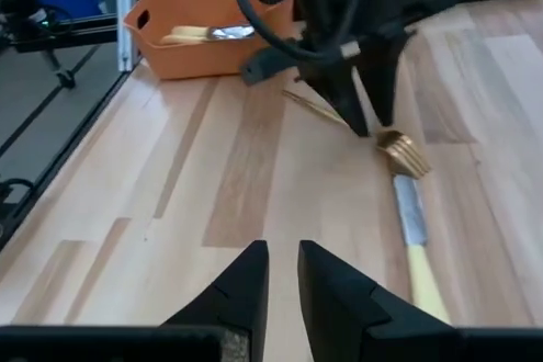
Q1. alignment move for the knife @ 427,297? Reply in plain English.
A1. 9.9 cm right and 8.1 cm down, roughly.

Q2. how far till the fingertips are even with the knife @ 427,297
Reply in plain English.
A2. About 8.6 cm along the axis.

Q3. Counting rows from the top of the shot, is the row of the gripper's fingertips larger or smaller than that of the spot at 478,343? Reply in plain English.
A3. The row number is smaller for the gripper's fingertips.

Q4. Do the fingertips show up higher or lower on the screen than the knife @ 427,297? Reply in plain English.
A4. The fingertips are higher in the picture.

